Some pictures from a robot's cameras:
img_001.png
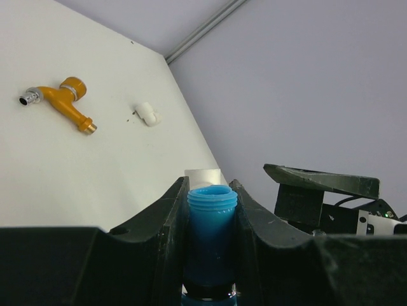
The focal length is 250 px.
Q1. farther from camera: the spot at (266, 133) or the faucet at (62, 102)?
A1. the spot at (266, 133)

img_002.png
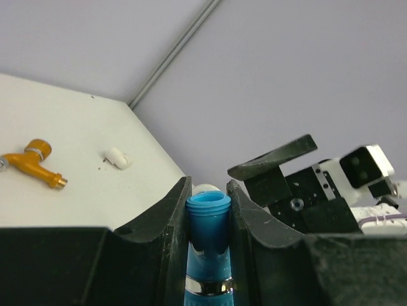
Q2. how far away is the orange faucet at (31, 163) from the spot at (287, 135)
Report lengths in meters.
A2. approximately 0.697 m

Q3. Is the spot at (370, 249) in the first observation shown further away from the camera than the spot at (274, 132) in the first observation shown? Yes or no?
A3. no

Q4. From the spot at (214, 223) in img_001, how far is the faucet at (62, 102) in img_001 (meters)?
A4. approximately 0.401 m

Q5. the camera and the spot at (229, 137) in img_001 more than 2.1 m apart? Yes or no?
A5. no

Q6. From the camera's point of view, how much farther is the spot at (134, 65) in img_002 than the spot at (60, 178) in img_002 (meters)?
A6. approximately 0.432 m

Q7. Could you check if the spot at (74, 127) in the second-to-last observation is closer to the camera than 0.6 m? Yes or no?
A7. yes

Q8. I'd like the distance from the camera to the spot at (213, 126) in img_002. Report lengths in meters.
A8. approximately 0.913 m

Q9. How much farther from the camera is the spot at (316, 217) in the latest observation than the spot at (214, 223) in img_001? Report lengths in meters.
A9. 0.179 m

